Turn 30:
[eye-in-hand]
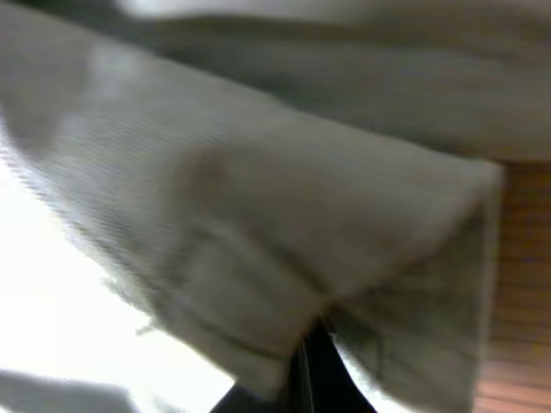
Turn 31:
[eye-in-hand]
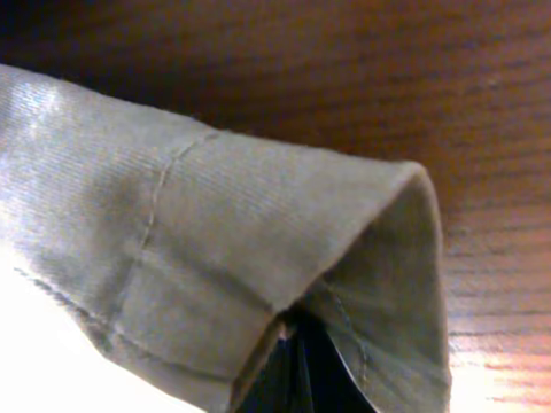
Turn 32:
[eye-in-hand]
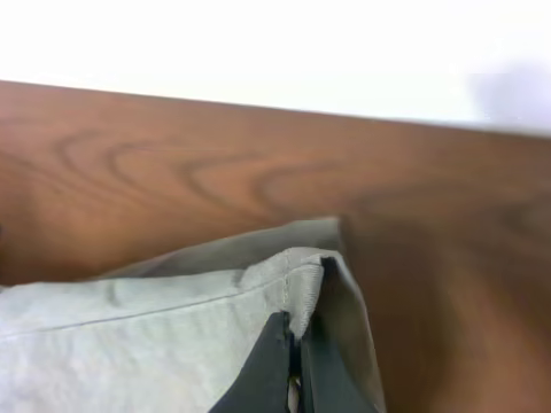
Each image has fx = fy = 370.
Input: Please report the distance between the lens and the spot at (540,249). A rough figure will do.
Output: 0.29m
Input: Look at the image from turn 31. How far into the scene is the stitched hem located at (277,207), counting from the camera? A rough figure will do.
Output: 0.07m
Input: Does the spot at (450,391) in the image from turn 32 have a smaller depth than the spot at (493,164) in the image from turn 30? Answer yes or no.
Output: no
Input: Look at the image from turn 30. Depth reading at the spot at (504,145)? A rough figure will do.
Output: 0.07m
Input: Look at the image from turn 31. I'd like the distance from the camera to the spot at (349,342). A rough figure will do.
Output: 0.09m
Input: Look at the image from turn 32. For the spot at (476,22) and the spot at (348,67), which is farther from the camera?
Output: the spot at (348,67)
